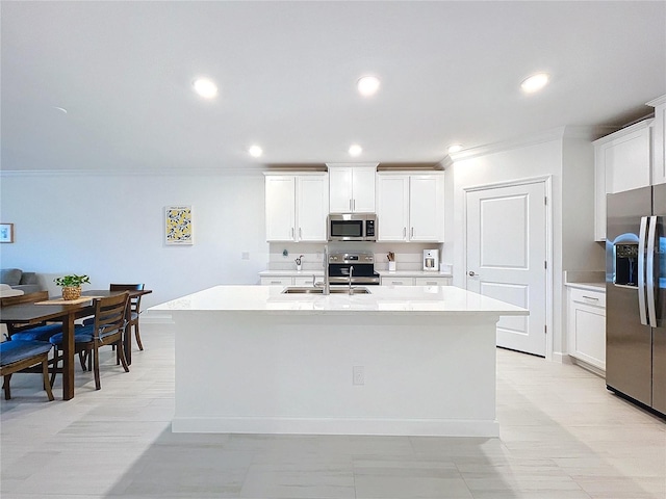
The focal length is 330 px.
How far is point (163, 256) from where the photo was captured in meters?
5.29

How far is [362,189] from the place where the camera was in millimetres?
4793

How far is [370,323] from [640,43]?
234cm

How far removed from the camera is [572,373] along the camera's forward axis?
10.6ft

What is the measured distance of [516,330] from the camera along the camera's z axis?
3828 mm

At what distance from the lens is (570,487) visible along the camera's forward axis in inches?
67.2

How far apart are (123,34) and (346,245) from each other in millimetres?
3703

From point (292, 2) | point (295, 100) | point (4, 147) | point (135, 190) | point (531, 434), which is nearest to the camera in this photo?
point (292, 2)

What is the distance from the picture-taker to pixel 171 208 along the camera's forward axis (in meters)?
5.24

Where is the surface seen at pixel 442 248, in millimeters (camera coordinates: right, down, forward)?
(1627, -8, 4922)

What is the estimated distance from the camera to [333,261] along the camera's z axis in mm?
5016

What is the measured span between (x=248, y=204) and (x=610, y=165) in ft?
14.9

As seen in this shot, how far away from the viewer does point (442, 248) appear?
4.92m

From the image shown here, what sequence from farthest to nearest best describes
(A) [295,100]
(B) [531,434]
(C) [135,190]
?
(C) [135,190] > (A) [295,100] > (B) [531,434]

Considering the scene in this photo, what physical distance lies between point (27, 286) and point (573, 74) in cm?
710

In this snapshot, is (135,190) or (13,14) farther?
(135,190)

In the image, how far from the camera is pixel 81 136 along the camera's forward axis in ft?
12.0

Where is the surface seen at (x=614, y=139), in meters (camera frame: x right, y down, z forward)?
(2.72, -1.06, 3.21)

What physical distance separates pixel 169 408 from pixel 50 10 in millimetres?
2580

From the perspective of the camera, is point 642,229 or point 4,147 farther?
point 4,147

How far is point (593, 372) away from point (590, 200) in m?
1.75

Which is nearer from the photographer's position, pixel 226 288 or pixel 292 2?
pixel 292 2

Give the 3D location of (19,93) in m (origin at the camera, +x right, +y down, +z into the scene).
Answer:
(-2.45, -1.22, 2.59)
